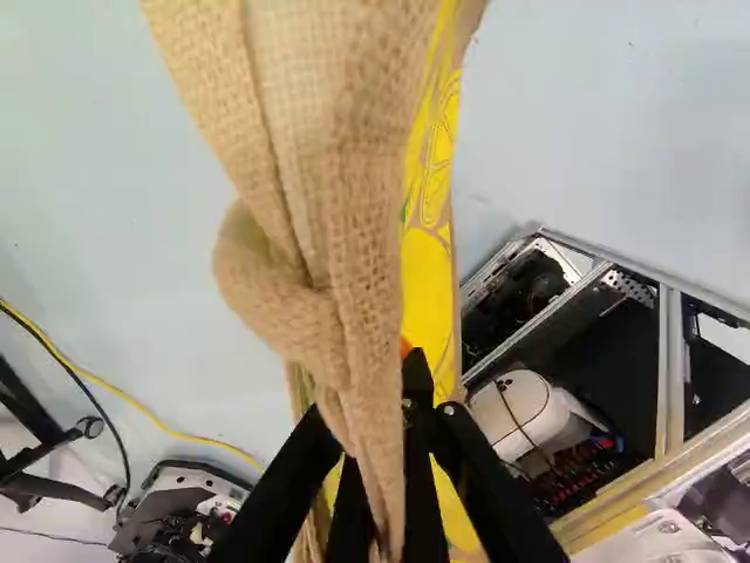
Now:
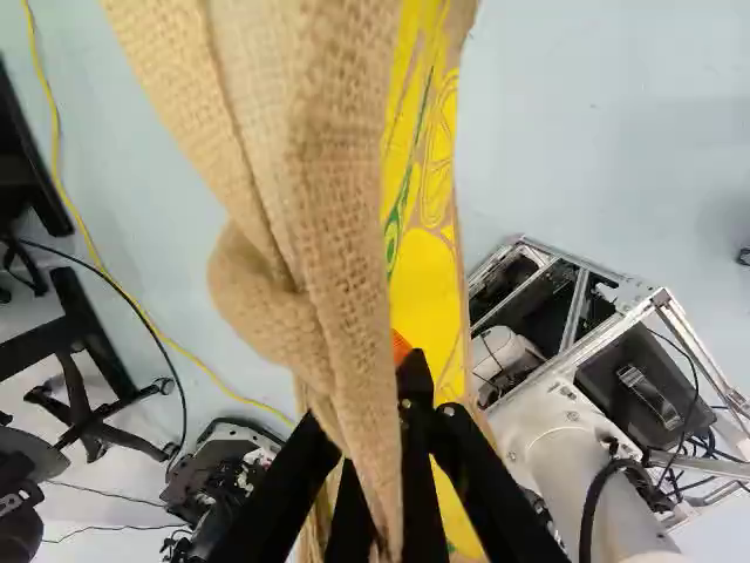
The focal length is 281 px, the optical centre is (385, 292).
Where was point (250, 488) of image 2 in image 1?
[208, 542]
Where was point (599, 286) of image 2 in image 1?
[703, 321]
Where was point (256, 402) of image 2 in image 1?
[209, 440]
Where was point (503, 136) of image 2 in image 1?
[512, 86]
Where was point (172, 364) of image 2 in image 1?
[98, 401]
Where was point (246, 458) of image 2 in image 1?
[200, 508]
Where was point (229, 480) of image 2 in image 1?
[181, 535]
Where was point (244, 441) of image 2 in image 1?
[195, 489]
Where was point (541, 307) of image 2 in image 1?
[584, 337]
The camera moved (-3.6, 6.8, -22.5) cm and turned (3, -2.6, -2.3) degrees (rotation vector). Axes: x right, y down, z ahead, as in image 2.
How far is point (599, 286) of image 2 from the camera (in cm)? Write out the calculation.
Match in image 1: (703, 321)
Lens distortion: too large to triangulate
Depth ≈ 49.0 cm
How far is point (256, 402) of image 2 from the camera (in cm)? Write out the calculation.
Match in image 1: (209, 440)
Lens distortion: small
Corrected for the turn = (209, 440) rotated by (-3, 2.6, 2.3) degrees = (216, 448)
Disparity in y = 448 − 402 = 46 px
Pixels from centre = 448 − 292 = 156 px
Depth = (focal length × move down − pixels from centre × move ahead) ÷ disparity = (281 × 6.8 − 156 × (-22.5)) ÷ 46 = (1910.8 − (-3510)) ÷ 46 = 5420.8 ÷ 46 = 117.8 cm
